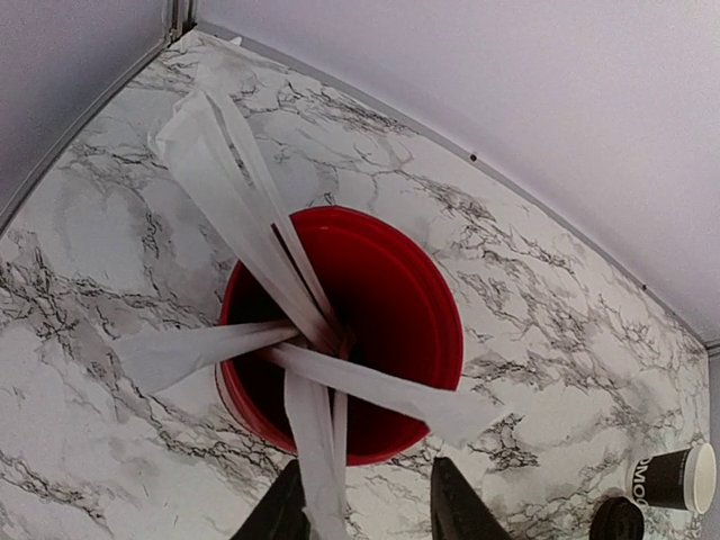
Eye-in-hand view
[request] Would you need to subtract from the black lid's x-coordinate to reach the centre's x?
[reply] Yes.
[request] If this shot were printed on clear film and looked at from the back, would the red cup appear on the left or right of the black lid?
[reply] Right.
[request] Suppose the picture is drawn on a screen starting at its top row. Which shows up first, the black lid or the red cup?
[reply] The red cup.
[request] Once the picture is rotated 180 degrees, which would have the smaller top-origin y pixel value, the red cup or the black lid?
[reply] The black lid.
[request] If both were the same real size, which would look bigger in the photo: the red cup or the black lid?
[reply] The red cup.
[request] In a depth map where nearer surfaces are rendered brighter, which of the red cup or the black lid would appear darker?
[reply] The black lid.
